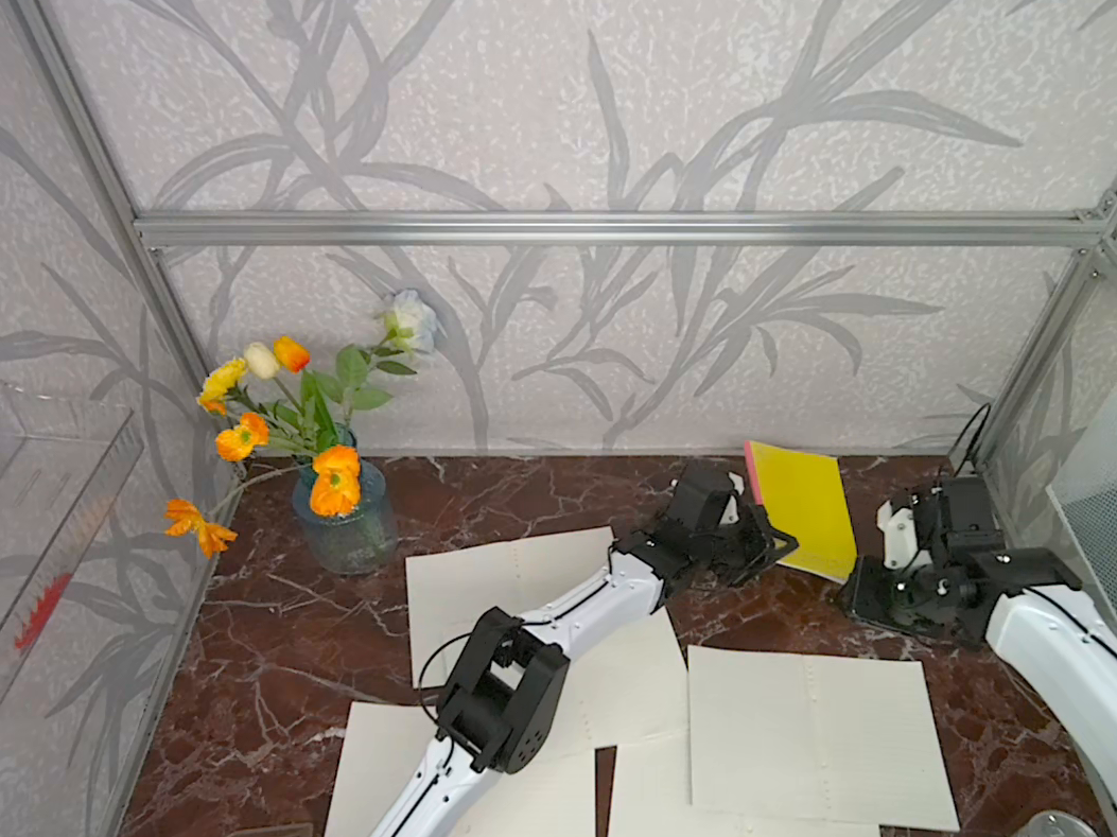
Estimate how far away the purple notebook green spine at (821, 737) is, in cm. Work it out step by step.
Edges: (821, 654), (821, 820)
Physical span ≈ 20.8 cm
Apparent span = 820 - 654 = 166 px
Focal length ≈ 780 px
Distance = focal length * physical span / apparent span = 780 * 20.8 / 166 = 97.7 cm
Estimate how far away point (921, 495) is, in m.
0.705
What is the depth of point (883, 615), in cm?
77.3
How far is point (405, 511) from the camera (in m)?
1.162
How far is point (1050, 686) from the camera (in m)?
0.546
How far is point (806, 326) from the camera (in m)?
1.111
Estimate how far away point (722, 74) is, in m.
0.852
